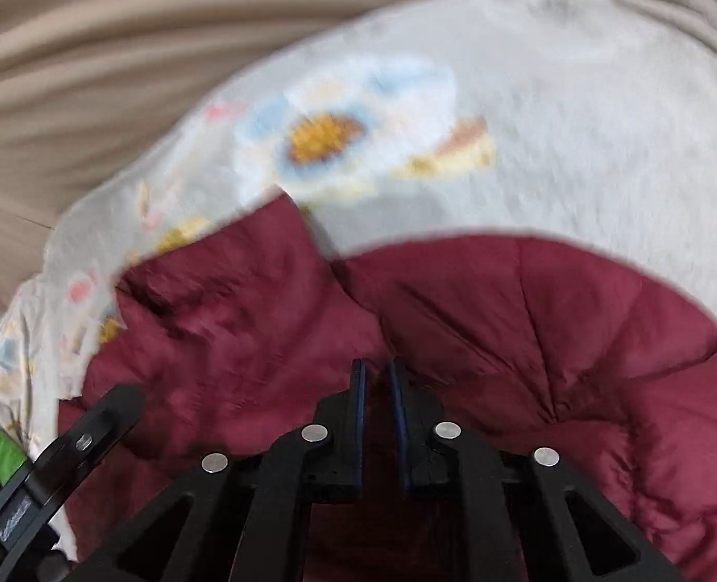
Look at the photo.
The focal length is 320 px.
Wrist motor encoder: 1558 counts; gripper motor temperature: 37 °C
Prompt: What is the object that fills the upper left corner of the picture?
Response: A creased beige cloth

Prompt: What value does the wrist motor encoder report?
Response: 1558 counts

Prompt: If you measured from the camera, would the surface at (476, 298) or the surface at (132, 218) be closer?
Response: The surface at (476, 298), it seems.

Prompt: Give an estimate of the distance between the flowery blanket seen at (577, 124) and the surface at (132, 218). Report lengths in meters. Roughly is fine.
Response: Best guess: 0.49m.

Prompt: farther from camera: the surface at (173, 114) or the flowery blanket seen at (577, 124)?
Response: The surface at (173, 114).

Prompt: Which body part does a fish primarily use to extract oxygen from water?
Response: Its gills

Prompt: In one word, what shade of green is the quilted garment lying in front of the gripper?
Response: Maroon

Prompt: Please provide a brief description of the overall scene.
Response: A black two-fingered gripper is positioned over a quilted, dark red garment. The garment rests on a pale fabric with a floral pattern, and a beige, creased cloth is visible behind it.

